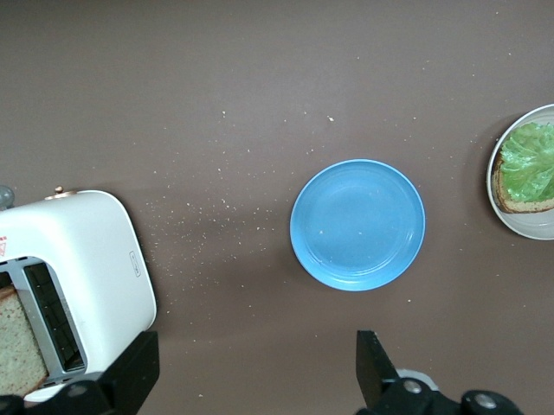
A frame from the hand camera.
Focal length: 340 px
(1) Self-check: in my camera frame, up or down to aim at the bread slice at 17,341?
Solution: down
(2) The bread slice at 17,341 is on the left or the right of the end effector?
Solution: left
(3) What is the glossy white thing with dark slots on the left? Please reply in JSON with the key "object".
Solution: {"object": "toaster"}
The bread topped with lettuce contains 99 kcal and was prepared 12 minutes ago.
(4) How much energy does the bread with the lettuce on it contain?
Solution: 99 kcal
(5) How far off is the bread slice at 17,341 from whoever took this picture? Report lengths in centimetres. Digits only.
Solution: 35.0
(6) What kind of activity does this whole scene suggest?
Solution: It looks like someone is making a simple sandwich, with bread and green lettuce set out on a brown surface. Crumbs are scattered about, and the dark fingers of a gripper reach in from the bottom edge.
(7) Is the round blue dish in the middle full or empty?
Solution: It is empty apart from a few tiny crumbs.
